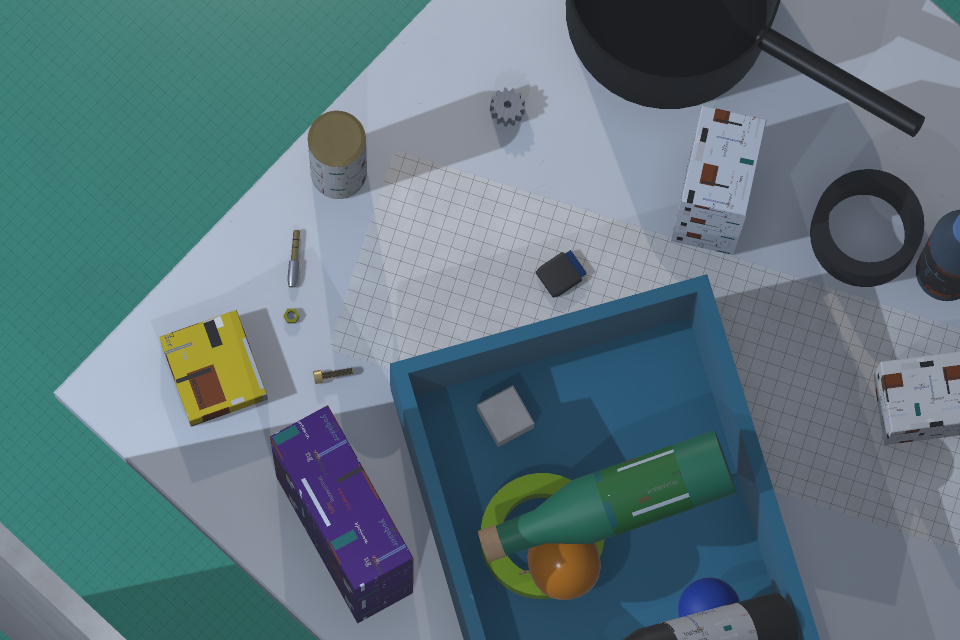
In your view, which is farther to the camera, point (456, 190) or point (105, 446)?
point (105, 446)

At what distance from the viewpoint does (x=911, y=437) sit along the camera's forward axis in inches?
160.08

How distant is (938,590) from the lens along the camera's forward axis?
406.2cm

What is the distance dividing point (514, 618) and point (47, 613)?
18.59 inches

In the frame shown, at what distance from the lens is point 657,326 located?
4.10m

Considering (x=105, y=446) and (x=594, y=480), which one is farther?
(x=105, y=446)

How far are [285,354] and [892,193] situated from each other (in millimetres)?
585

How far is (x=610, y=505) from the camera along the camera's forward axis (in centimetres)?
392.4

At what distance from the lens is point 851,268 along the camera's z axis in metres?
4.08

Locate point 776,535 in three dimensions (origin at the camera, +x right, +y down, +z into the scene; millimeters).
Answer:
(266, 193, 3949)

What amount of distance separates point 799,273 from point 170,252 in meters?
1.00

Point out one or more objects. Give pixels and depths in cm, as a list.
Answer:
- box [718, 180]: 397.2 cm
- bottle [619, 498]: 392.4 cm

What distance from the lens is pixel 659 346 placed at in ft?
13.46

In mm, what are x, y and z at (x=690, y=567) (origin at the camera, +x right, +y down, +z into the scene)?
(194, 228, 4060)

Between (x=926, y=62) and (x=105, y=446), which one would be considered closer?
(x=926, y=62)

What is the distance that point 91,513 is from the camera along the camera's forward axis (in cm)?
482.1

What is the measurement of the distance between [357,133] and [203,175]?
919 mm

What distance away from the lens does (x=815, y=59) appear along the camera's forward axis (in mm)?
4037
